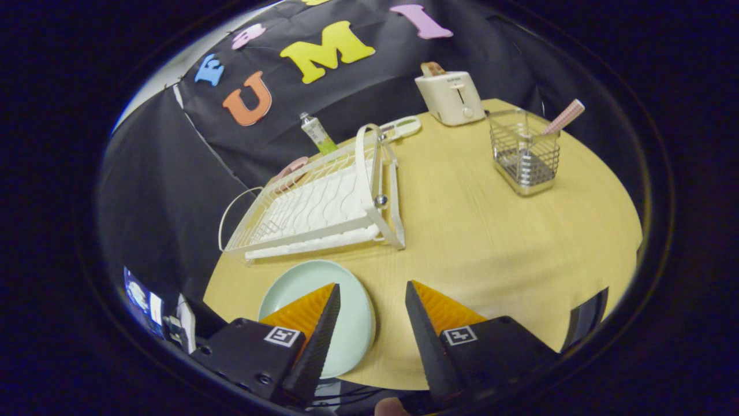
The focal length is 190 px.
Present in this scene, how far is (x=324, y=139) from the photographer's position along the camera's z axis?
53.3 cm

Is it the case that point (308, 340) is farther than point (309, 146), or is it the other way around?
point (309, 146)

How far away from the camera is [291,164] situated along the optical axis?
76.0 centimetres

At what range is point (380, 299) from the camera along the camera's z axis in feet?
0.644

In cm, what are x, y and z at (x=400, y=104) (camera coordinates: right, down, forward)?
(10.3, -50.3, 62.3)

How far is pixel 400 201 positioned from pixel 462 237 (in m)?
0.130

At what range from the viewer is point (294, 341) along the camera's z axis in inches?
2.24

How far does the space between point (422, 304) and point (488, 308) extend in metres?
0.094

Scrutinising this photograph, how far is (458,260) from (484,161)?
228 mm

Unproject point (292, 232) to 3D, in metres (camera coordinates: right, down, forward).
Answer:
(-0.167, 0.045, 0.349)

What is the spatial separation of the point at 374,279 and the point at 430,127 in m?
0.536

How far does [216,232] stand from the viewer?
686mm

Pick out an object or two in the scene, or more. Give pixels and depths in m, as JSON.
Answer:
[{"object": "light wooden round table", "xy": [491, 243], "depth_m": 0.184}]

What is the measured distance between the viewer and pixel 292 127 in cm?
72.1

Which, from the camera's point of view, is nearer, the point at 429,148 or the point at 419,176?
the point at 419,176

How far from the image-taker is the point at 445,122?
436 millimetres

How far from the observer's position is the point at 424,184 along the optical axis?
31.3 centimetres

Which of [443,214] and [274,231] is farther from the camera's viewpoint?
[274,231]
